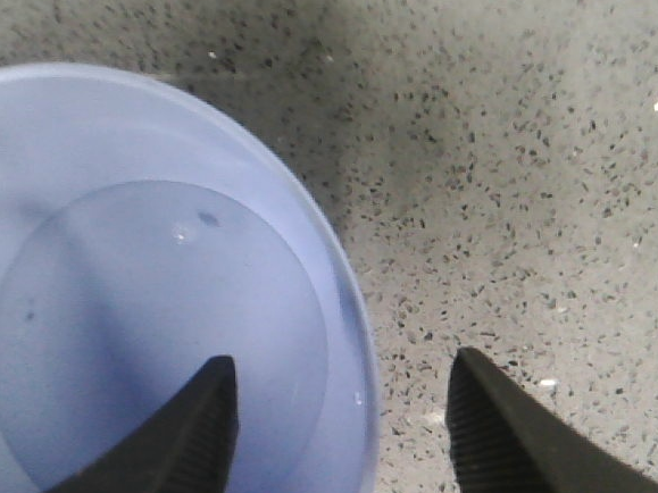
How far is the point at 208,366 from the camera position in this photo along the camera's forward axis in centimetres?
10.5

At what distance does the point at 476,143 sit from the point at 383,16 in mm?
53

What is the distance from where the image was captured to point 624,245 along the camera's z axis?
0.177 metres

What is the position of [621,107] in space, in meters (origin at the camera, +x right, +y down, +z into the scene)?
(0.094, -0.045, 0.178)

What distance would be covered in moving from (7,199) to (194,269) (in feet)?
0.191

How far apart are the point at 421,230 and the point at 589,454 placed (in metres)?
0.115

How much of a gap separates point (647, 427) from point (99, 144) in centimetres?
18.7

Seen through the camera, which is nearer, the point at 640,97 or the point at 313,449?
the point at 313,449

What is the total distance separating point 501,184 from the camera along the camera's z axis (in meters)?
0.182

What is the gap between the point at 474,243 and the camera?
183 millimetres

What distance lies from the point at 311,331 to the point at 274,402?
25 millimetres

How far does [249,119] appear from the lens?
0.630 feet

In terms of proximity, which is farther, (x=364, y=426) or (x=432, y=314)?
(x=432, y=314)

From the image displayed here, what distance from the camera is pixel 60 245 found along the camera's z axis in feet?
0.609

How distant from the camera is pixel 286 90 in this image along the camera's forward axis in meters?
0.191

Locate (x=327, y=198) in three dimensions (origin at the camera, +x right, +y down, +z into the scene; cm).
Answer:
(0.0, -1.6, 18.9)

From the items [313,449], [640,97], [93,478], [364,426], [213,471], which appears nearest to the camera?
[93,478]

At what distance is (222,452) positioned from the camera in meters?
0.100

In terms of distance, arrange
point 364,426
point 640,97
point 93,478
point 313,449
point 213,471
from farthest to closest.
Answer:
point 640,97
point 313,449
point 364,426
point 213,471
point 93,478

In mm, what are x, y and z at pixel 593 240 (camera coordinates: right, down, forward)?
(86, -2, 178)

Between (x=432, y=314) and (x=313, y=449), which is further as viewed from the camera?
(x=432, y=314)

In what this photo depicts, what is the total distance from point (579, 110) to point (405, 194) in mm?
62

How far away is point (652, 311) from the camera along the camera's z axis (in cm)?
17.5
